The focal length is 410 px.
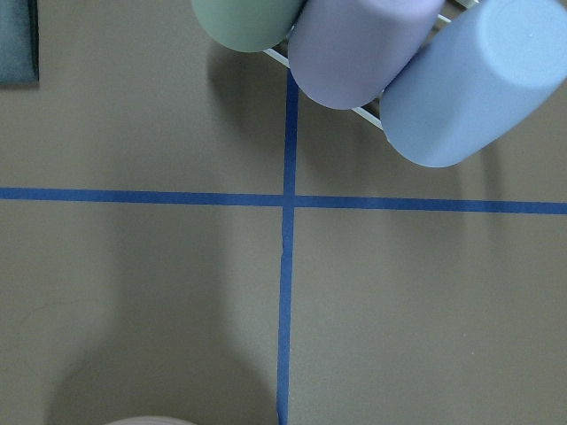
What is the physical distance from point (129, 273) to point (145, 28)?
210mm

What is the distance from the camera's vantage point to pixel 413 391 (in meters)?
0.355

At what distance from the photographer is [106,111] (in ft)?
1.148

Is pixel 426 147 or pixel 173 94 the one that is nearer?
pixel 426 147

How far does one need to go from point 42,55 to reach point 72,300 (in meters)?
0.212

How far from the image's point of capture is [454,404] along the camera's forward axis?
1.165 feet

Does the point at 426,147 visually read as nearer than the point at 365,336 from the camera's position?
Yes

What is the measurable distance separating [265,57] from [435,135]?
0.172 metres

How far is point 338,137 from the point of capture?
0.352 metres

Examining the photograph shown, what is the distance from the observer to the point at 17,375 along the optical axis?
0.351 metres

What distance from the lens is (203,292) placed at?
1.156ft

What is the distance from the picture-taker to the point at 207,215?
1.154 ft

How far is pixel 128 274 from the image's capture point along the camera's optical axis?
0.351 meters

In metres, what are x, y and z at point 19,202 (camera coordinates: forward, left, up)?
(0.350, 0.227, 0.008)

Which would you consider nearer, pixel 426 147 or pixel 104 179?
pixel 426 147

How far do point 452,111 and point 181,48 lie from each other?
9.26 inches

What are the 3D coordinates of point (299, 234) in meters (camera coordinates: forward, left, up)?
(0.353, -0.013, -0.020)

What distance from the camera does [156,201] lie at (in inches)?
13.82

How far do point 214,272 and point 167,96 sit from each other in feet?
0.510

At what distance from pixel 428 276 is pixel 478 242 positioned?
53 millimetres

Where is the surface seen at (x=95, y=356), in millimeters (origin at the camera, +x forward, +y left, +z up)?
(352, 163, -125)
